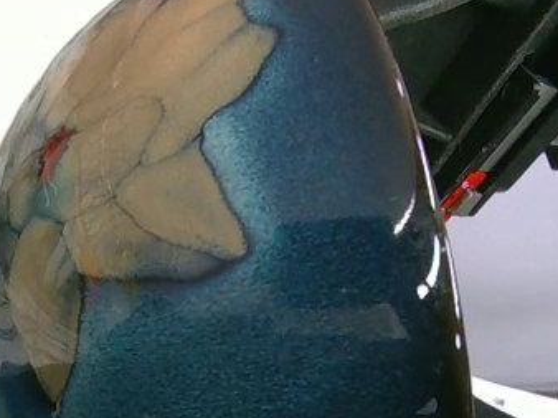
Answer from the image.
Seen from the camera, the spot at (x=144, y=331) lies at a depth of 76 mm.
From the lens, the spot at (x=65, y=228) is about 84 mm away.
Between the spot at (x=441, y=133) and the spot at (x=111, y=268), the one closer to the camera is the spot at (x=111, y=268).
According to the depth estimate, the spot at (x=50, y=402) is 83 mm from the camera.
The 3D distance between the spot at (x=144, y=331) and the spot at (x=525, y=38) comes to 133 mm.
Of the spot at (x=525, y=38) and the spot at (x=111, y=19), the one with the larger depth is the spot at (x=525, y=38).
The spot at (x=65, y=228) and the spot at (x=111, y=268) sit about 10 mm from each other.
